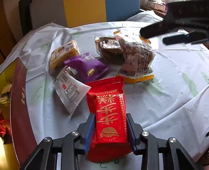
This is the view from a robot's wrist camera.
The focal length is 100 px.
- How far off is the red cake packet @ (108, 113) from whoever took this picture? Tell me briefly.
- 9.9 centimeters or so.
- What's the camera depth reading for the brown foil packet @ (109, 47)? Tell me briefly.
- Looks like 17.4 centimeters.
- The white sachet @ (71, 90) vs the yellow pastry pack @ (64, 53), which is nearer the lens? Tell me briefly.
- That would be the white sachet.
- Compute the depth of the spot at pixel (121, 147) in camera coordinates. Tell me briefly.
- Close to 8.2 centimeters.
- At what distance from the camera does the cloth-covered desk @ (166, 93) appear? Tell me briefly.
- Roughly 14.7 centimeters from the viewpoint.
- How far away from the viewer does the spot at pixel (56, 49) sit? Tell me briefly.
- About 21.2 centimeters from the camera.
